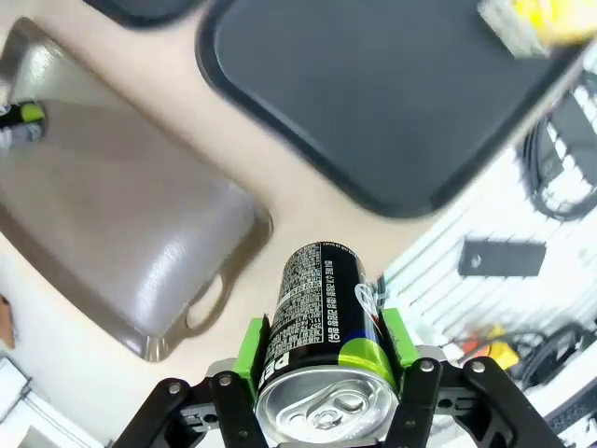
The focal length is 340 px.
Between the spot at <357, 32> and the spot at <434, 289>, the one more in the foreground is the spot at <357, 32>.
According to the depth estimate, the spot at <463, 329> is 544 mm from the camera.
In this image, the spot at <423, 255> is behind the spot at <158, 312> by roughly 138 mm.
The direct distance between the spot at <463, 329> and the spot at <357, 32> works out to 525 mm.
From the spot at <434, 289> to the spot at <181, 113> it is 450 mm.
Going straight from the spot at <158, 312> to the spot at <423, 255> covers 377 mm.
